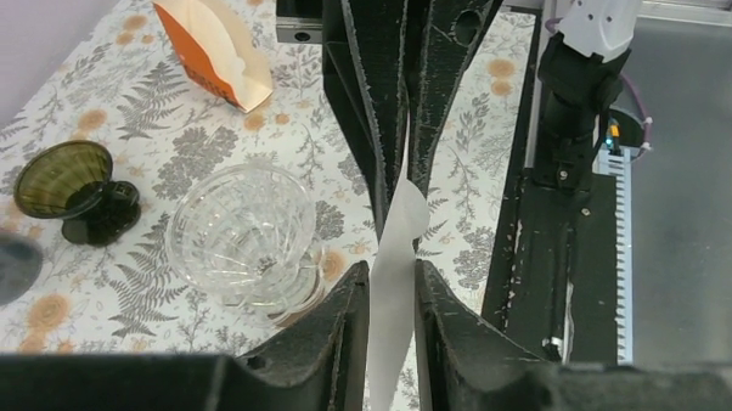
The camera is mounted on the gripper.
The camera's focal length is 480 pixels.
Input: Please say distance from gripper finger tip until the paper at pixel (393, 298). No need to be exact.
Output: 0.01 m
